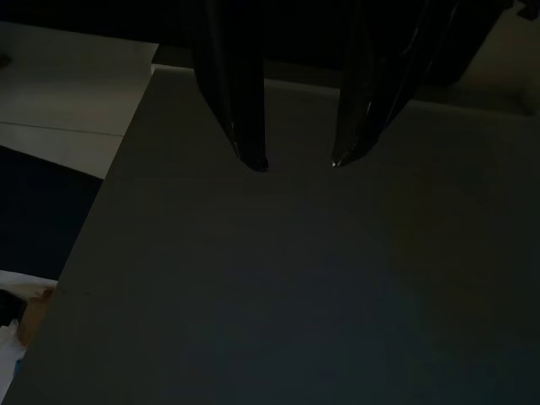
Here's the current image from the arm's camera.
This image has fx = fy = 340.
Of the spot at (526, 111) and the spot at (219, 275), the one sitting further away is the spot at (526, 111).
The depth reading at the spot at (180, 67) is 77 cm.
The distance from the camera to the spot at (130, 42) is 82 cm.
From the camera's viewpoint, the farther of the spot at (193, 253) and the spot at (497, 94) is the spot at (497, 94).
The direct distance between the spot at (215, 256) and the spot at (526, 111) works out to 91 cm.
